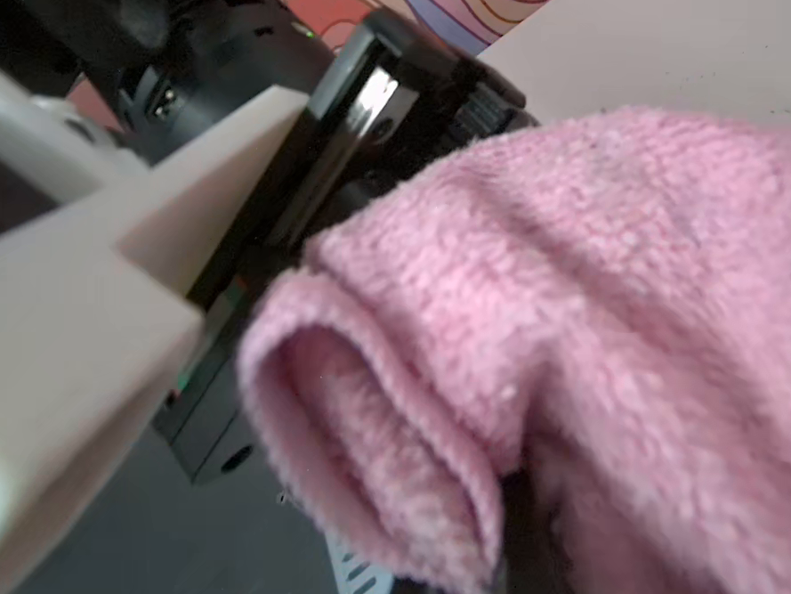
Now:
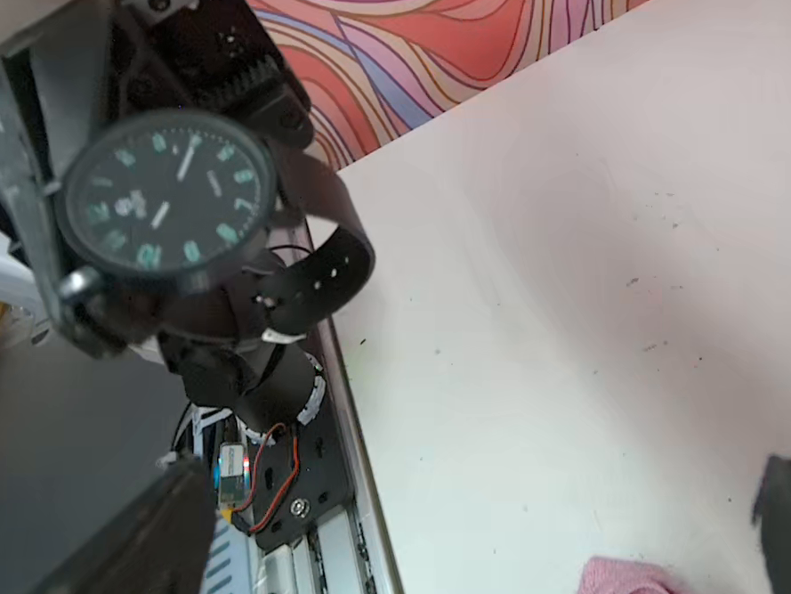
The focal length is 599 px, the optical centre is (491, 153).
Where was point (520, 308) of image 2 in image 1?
hidden
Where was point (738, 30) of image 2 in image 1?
out of view
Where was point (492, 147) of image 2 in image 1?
[565, 73]
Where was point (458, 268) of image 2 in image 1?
hidden
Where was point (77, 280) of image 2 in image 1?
moved
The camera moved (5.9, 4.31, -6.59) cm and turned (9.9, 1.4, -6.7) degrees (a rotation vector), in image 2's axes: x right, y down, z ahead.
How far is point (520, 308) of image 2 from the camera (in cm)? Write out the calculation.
In image 1: hidden, so can't triangulate
Estimated depth ≈ 49.5 cm
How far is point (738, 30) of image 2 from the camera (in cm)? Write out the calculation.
In image 1: out of view, so can't triangulate
Estimated depth ≈ 68.2 cm
